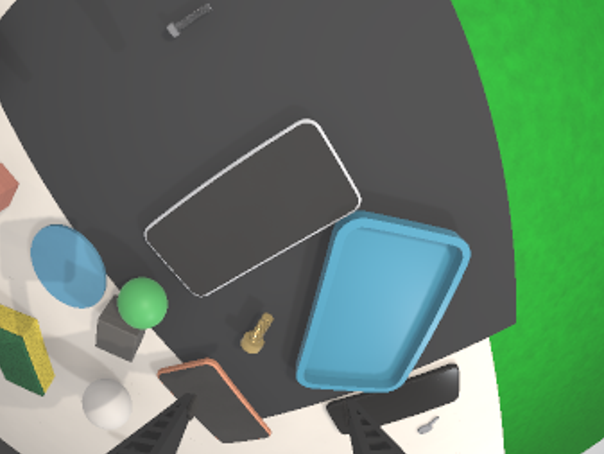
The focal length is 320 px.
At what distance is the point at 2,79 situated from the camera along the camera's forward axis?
17.2 centimetres

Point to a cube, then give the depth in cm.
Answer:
(117, 332), 23.0 cm

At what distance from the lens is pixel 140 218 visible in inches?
9.13

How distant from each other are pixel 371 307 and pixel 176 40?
258mm

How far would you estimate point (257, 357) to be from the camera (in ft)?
0.97

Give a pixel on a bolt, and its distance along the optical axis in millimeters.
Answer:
[255, 338], 266 millimeters

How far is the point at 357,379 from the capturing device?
30.8cm

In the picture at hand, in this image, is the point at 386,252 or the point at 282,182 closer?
the point at 282,182

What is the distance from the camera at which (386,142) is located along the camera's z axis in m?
0.22

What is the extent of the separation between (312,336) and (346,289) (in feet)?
0.17

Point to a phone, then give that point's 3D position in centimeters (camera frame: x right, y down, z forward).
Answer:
[255,209], at (-3.2, -1.3, 22.5)

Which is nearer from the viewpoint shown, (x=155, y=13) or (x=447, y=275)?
(x=155, y=13)

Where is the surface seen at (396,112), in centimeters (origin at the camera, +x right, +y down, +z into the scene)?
(6.5, -8.0, 20.9)

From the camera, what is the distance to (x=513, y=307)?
0.29 m

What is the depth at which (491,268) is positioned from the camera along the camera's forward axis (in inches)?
10.39

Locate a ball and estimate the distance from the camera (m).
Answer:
(142, 302), 0.220 m

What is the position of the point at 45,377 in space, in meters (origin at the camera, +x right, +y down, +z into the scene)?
(-0.320, 0.177, 0.282)

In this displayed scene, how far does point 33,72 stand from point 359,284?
32.2 cm

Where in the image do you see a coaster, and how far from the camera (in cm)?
(69, 266), 24.1 cm

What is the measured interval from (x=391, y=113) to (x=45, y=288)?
13.61 inches

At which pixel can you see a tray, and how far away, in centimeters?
[379,302], 26.9 centimeters

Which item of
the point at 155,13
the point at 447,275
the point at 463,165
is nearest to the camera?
the point at 155,13

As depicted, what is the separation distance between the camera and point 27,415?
360 mm
